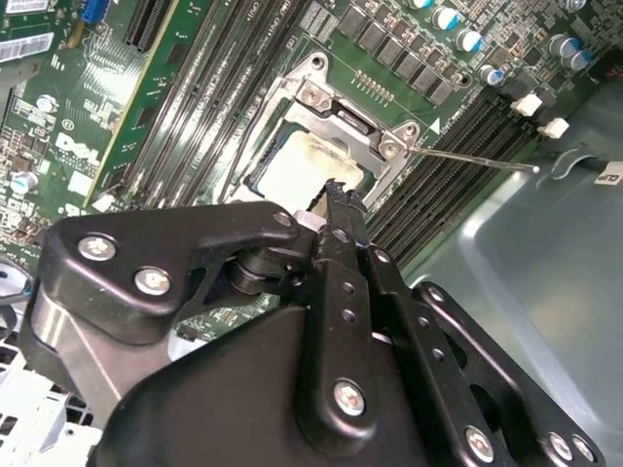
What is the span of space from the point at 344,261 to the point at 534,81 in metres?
0.138

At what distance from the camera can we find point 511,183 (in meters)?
0.207

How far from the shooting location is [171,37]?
0.139m

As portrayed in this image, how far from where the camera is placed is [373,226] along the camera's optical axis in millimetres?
217

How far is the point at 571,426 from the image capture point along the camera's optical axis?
8.7 cm

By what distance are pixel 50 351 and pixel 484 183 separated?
202 mm

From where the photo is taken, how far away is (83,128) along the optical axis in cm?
18.1

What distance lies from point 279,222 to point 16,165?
15.4cm

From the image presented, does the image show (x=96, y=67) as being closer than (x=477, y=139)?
Yes

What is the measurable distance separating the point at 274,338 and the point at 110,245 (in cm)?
3.5

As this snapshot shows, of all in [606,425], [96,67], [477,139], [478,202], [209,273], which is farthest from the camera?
[478,202]

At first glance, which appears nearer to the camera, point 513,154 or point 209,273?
point 209,273

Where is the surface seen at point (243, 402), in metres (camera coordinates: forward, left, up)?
(0.061, 0.010, -0.027)

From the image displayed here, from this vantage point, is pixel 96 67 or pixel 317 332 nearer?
pixel 317 332

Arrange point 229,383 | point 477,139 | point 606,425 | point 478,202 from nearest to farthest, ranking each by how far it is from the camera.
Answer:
1. point 229,383
2. point 606,425
3. point 477,139
4. point 478,202

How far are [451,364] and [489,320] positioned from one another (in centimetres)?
11.1

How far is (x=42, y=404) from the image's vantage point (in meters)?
0.236

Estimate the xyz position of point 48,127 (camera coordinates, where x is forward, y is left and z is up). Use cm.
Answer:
(18.0, 12.3, 4.9)

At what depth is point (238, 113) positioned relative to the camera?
0.588ft

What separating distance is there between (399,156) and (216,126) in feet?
0.298

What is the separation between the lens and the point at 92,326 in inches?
2.63

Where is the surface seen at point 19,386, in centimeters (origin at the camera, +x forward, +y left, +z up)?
(23.7, 18.0, -9.6)

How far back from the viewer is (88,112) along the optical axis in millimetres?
177
